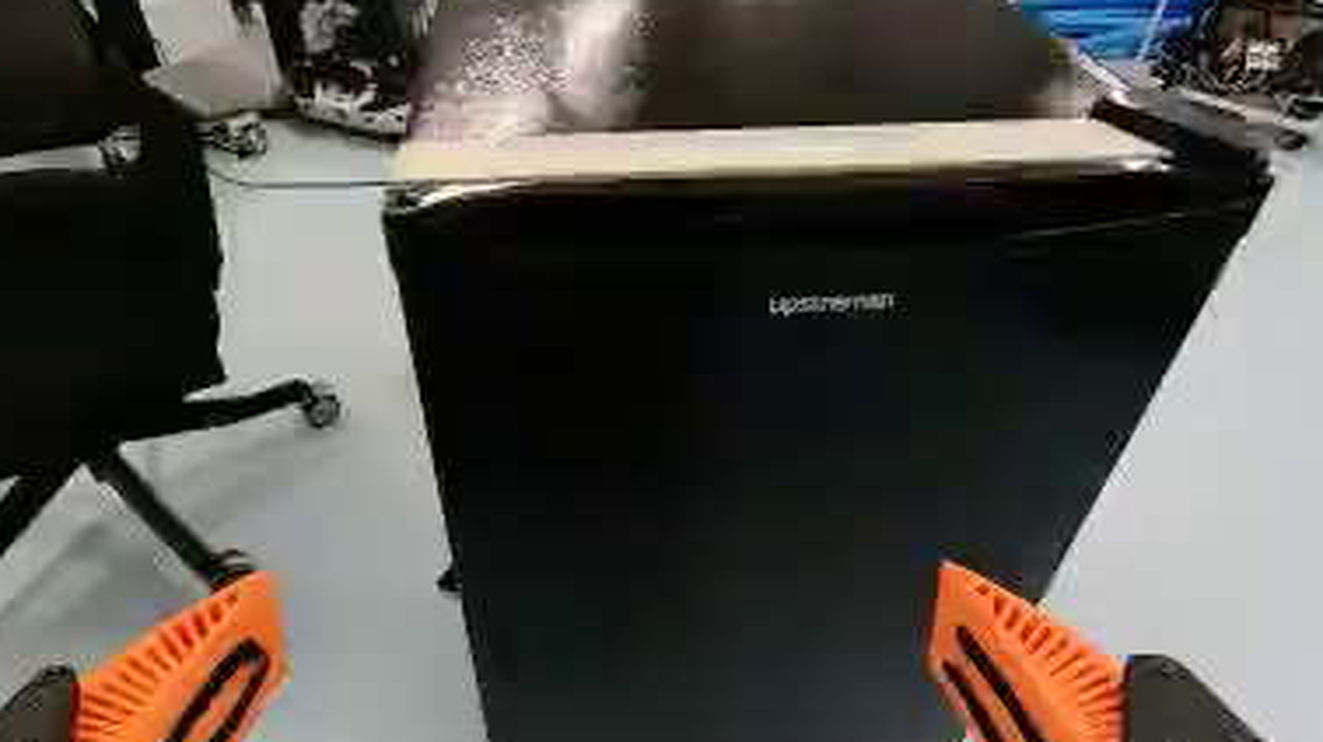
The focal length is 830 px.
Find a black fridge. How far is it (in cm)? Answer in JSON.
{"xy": [768, 484], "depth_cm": 54.1}
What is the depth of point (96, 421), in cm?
87.4
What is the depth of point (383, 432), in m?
1.422
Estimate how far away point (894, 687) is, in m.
0.720
